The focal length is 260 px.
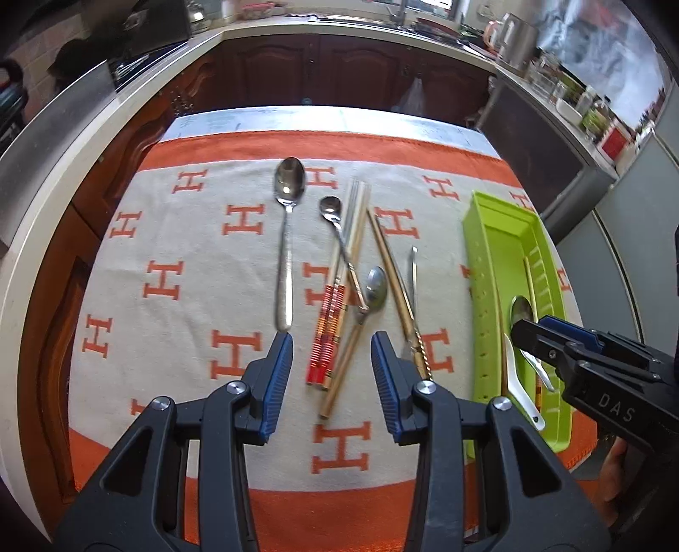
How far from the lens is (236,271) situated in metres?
0.245

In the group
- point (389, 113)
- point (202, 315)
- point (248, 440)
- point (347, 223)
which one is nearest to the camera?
point (248, 440)

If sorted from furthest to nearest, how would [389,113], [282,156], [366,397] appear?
[389,113] > [282,156] > [366,397]

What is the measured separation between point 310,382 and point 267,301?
83 mm

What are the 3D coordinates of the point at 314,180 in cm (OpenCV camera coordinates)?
(-2.3, -10.8, 31.7)

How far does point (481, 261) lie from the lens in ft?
0.801

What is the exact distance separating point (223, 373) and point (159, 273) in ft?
0.427

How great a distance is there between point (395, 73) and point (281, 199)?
0.881 meters

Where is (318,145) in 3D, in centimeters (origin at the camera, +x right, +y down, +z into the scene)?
(-2.2, -17.7, 35.6)

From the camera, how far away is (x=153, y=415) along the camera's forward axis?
59 mm

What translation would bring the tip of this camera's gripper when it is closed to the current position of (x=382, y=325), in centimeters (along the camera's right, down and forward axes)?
(4.6, 1.9, 10.2)

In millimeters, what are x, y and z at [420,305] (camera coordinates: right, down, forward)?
(87, 39, 246)

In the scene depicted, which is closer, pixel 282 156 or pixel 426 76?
pixel 282 156

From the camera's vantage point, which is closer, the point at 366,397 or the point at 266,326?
the point at 366,397

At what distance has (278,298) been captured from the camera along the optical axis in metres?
0.237

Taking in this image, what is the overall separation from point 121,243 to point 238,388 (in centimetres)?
29.4

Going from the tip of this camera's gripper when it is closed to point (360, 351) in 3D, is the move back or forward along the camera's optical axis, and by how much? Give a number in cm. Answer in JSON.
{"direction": "forward", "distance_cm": 8.9}

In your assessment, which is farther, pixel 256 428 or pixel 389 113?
pixel 389 113

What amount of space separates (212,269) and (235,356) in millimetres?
92

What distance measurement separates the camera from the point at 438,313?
0.244m

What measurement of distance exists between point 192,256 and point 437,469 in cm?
27.5

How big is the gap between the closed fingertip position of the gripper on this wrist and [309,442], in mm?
118

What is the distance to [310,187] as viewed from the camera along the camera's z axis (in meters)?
0.309

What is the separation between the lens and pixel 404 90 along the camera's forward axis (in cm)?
84.9

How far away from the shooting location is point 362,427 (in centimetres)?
18.6

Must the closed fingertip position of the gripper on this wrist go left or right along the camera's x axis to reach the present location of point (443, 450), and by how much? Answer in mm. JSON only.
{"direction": "right", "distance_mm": 28}

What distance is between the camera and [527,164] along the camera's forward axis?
67.5 cm
